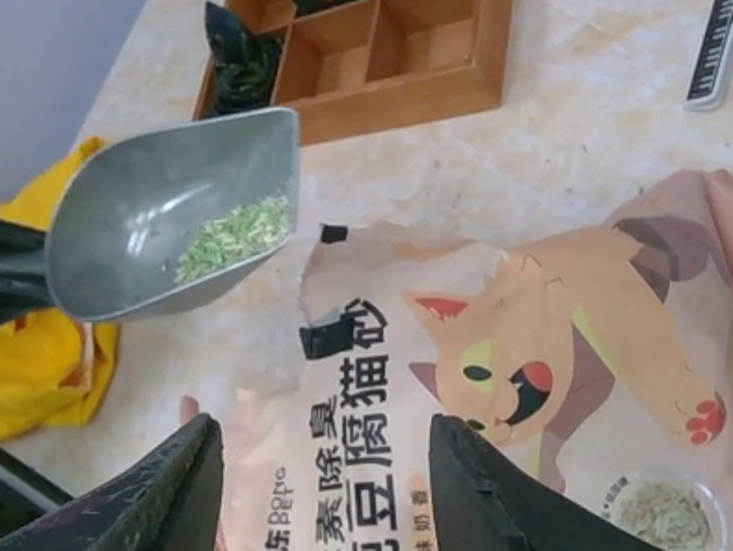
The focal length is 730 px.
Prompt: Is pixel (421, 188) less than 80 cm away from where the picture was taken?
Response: yes

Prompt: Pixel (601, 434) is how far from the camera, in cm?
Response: 33.4

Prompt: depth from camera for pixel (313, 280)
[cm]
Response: 40.6

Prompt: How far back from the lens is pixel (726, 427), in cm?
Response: 31.8

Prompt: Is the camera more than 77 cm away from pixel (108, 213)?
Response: no

